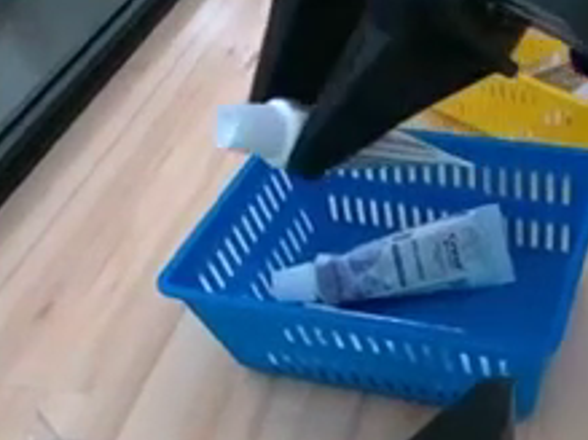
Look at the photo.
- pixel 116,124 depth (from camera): 54 centimetres
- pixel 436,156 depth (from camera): 38 centimetres
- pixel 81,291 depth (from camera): 44 centimetres
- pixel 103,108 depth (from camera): 56 centimetres
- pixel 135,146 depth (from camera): 53 centimetres
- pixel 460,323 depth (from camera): 36 centimetres
